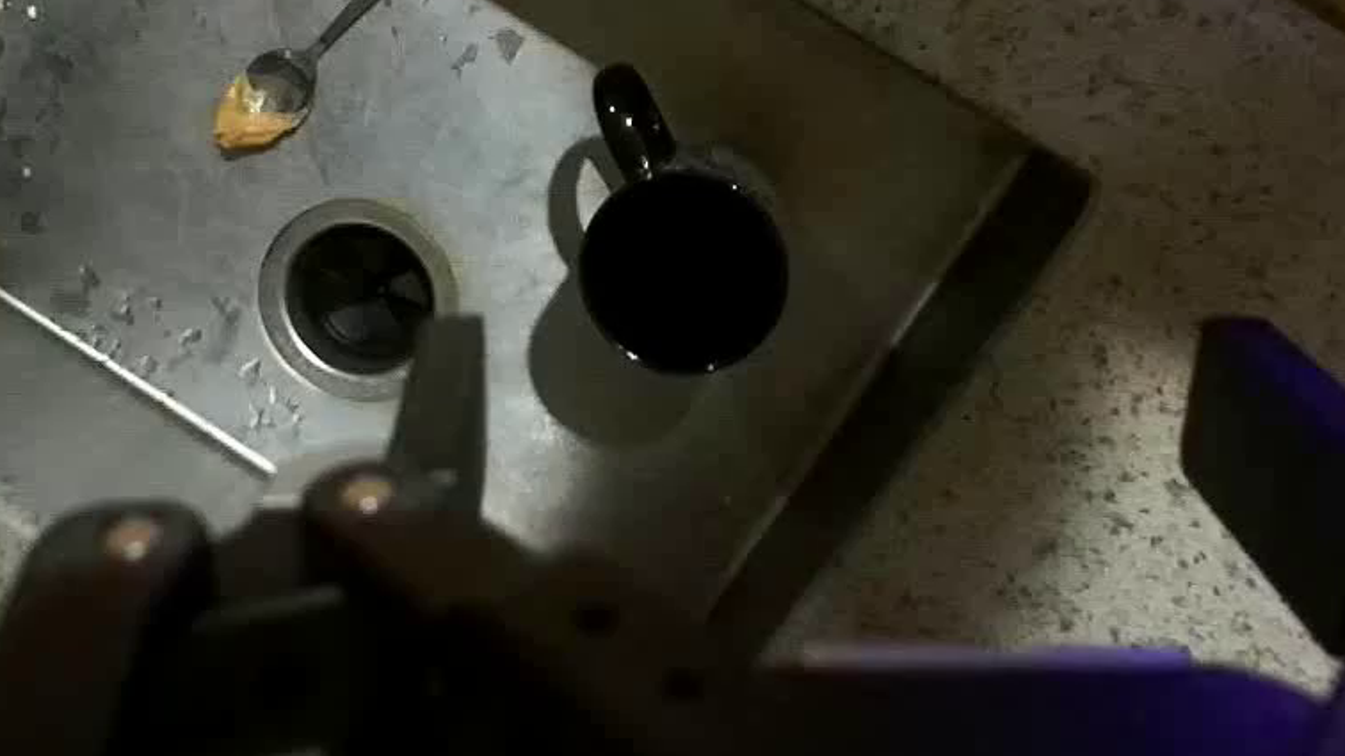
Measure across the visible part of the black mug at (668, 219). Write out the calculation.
Physical span: about 8.2 cm
Endpoints: (583, 307), (721, 166)
Span in pixels = sqrt((721 - 583)^2 + (307 - 166)^2) = 197 px
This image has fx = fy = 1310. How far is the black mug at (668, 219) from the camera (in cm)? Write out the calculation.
Depth = focal length * physical span / span in pixels = 1310 * 8.2 / 197 = 54.5 cm
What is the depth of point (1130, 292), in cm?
50.5
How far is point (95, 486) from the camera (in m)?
0.656
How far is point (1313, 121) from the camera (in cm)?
48.4
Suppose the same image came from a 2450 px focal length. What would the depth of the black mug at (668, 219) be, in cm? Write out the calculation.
Depth = focal length * physical span / span in pixels = 2450 * 8.2 / 197 = 102.0 cm
